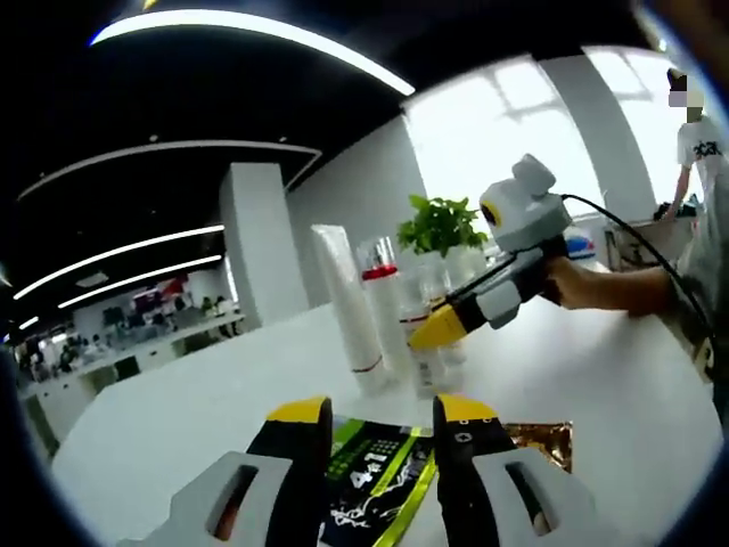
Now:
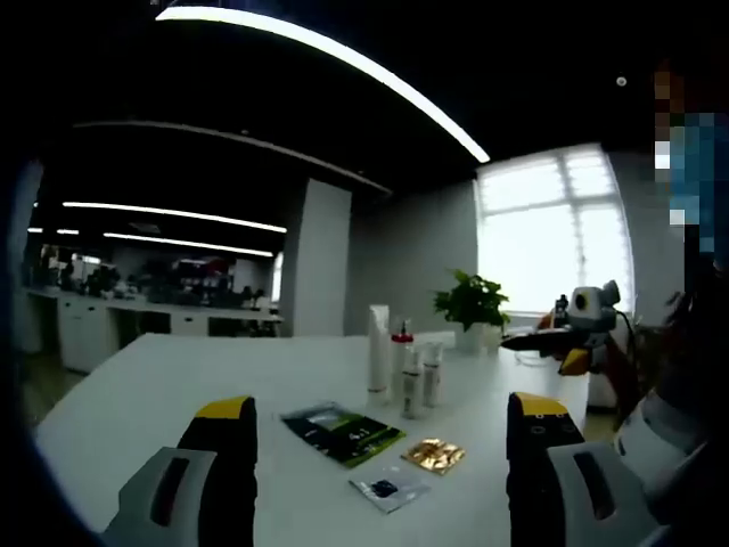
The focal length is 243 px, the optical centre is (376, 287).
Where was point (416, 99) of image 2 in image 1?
[323, 45]
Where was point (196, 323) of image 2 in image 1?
[161, 353]
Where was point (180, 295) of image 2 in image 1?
[144, 332]
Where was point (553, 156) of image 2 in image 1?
[482, 75]
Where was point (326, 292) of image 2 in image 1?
[281, 272]
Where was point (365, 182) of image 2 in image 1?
[289, 150]
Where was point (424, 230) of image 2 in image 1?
[363, 179]
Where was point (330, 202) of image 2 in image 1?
[259, 181]
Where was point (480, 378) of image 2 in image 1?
hidden
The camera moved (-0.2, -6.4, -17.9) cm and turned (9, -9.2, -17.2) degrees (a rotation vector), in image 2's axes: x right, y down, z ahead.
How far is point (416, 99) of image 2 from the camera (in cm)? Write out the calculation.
Match in image 1: (323, 45)
Lens distortion: too large to triangulate
Depth ≈ 153.6 cm
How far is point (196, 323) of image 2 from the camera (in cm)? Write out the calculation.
Match in image 1: (161, 353)
Lens distortion: too large to triangulate
Depth ≈ 186.3 cm
